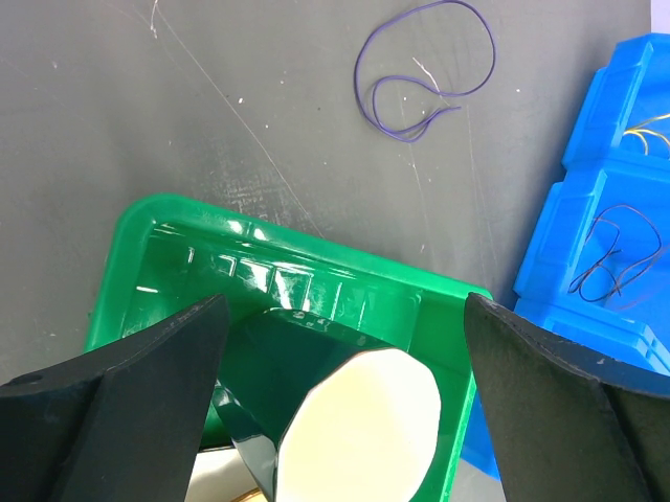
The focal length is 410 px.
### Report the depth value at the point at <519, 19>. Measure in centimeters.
37.4 cm.

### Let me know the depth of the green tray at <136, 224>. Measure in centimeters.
15.6 cm, roughly.

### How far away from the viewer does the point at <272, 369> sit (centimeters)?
It's 17.3 cm away.

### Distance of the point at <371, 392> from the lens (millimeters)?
The camera is 163 mm from the point at <371, 392>.

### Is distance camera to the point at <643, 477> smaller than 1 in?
No.

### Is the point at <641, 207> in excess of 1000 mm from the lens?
No.

